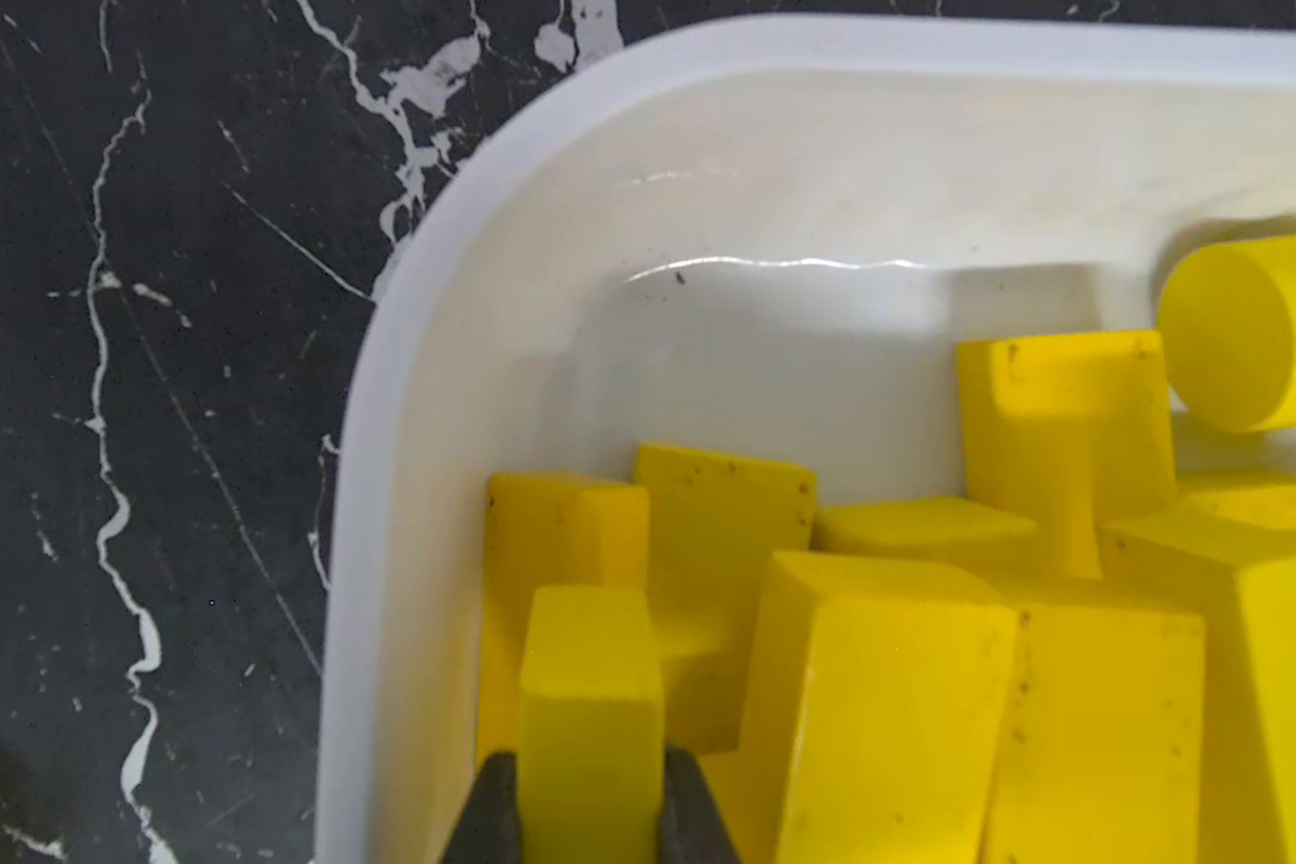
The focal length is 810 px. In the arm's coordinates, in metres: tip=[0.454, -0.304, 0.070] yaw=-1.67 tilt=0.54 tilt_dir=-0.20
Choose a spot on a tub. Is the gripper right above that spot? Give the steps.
Tub: at (413, 333)
Spot straight below the gripper: (593, 796)
Error right in the picture ≈ -0.019 m
Error up in the picture ≈ 0.049 m
Picture right, in the arm's axes = (cos(yaw), sin(yaw)) = (cos(-1.67), sin(-1.67)) = (-0.099, -0.995)
Picture up, in the arm's axes = (-sin(yaw), cos(yaw)) = (0.995, -0.099)
Move = error right × picture right + error up × picture up = -0.019 × (-0.099, -0.995) + 0.049 × (0.995, -0.099) = (0.051, 0.014) m
Goal = tip + move = (0.454, -0.304) + (0.051, 0.014) = (0.505, -0.290) m
Distance to move = √(0.051² + 0.014²) = 0.053 m
Lined up (within 0.02 m)? 0.053 ≥ 0.02, so no
